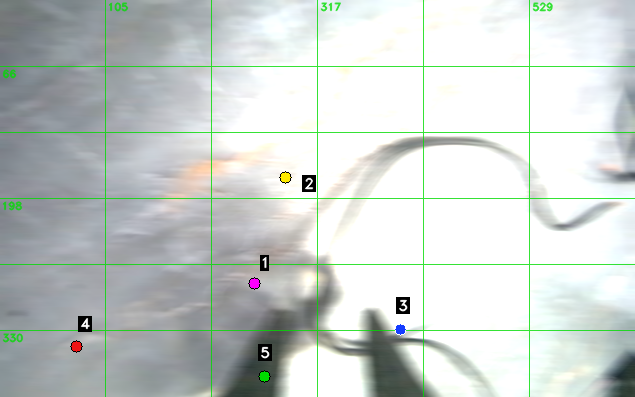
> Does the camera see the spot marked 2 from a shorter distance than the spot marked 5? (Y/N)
N.
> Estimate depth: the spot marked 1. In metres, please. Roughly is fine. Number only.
0.10
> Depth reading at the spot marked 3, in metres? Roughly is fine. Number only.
0.12
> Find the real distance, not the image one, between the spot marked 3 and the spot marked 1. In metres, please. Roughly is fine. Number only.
0.09
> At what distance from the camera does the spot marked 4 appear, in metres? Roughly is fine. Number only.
0.08
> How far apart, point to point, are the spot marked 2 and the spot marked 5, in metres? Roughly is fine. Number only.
0.06
